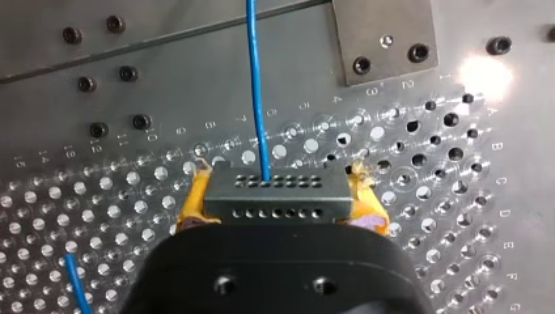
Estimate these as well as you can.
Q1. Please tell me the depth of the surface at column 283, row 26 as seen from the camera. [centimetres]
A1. 22.9 centimetres

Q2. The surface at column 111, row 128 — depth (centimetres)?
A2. 25.8 centimetres

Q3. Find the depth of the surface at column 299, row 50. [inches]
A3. 9.1 inches

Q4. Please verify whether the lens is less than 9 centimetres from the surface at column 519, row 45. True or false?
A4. false

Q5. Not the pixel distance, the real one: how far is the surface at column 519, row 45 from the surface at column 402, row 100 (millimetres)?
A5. 66 millimetres

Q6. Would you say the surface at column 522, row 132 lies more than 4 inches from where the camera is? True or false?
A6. true

